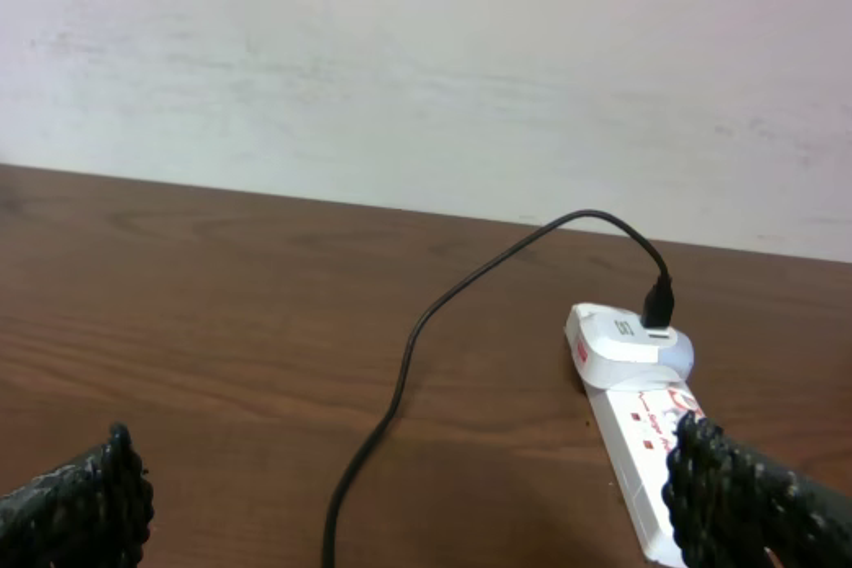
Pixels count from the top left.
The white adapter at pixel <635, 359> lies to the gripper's right.
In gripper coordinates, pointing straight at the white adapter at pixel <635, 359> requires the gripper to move down.
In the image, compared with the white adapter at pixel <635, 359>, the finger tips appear lower.
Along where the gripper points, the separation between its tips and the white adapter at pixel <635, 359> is 21 cm.
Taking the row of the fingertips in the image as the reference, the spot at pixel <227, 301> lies above it.
